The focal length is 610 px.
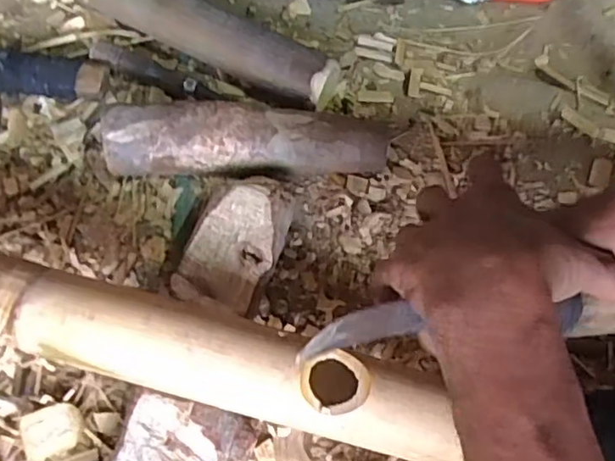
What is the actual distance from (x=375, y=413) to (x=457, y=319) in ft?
0.530

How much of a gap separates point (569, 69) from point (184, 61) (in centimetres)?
40.5

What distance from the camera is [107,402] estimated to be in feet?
1.569

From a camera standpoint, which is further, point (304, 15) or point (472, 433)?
point (304, 15)

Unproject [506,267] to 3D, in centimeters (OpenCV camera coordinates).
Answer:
(9.0, 1.7, 27.6)

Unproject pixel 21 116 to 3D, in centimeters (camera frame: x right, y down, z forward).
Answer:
(-27.3, -10.9, 57.7)

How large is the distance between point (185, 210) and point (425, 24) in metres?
0.339

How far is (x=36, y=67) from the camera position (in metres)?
0.568

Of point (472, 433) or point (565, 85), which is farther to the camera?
point (565, 85)

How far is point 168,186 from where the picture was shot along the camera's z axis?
556 mm

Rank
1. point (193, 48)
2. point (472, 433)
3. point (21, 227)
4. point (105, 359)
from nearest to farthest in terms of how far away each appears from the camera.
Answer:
point (472, 433) → point (105, 359) → point (21, 227) → point (193, 48)

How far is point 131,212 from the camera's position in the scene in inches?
21.76

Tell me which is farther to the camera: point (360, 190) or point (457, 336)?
point (360, 190)

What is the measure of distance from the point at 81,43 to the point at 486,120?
420 millimetres

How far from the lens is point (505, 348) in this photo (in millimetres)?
261

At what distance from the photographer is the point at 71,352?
0.401 metres

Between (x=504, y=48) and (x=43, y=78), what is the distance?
1.551 ft

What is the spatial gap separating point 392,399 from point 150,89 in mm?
384

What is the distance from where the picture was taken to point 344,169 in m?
0.563

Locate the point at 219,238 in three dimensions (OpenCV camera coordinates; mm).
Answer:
(-73, 7, 497)

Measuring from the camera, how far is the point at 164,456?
0.428 m

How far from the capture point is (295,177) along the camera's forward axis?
57.8 centimetres

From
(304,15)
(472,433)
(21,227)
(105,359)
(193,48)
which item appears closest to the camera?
(472,433)
